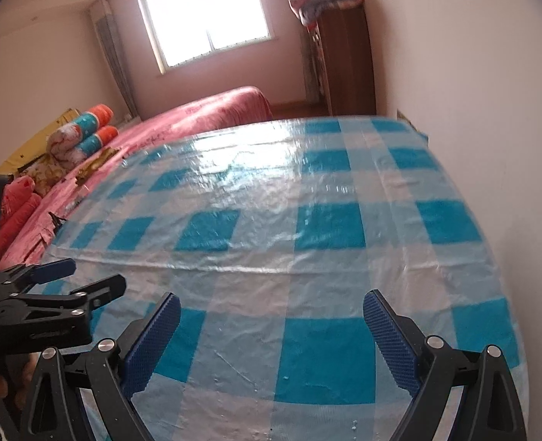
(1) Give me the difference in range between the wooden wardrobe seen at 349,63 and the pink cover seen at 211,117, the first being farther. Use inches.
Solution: about 7.6 in
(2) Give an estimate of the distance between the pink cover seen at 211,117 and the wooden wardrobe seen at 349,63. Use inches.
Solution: about 37.1 in
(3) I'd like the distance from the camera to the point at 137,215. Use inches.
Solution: about 10.9 in
